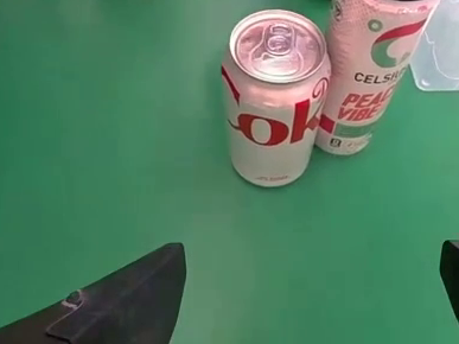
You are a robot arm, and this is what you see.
- Working rightmost-first in the camera view, which should be grasped before the other, the taller slim white can seen at <375, 63> or the silver-white can seen at <273, 95>?
- the taller slim white can
- To find the silver-white can seen at <273, 95> in the image after spotting the taller slim white can seen at <375, 63>, should I look left or right?
- left
